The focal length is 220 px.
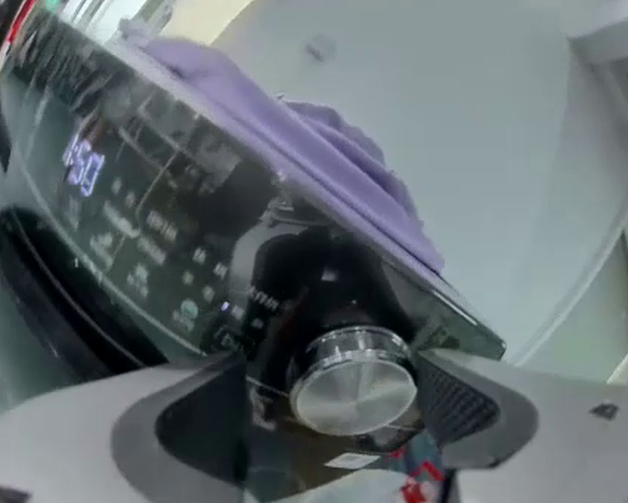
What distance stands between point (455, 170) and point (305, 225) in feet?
2.963

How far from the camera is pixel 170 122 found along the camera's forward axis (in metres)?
0.078

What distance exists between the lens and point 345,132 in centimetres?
22.1

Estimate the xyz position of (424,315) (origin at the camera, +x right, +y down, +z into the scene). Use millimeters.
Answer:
(60, 36, 111)

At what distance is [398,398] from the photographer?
10.4 cm

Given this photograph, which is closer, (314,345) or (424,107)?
(314,345)

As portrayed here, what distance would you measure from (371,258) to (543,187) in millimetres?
1234

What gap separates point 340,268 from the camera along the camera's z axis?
0.303 ft

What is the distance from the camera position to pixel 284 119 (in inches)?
7.51

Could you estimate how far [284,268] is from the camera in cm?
9.1

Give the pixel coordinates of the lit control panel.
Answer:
(118, 213)

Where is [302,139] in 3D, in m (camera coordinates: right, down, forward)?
(-0.012, -0.102, 0.192)

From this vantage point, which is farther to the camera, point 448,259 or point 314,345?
point 448,259

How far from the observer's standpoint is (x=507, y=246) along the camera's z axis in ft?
2.638

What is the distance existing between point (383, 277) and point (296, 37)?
3.222ft

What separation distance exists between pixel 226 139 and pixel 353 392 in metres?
0.133

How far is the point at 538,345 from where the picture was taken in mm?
959

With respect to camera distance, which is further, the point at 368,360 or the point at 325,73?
the point at 325,73
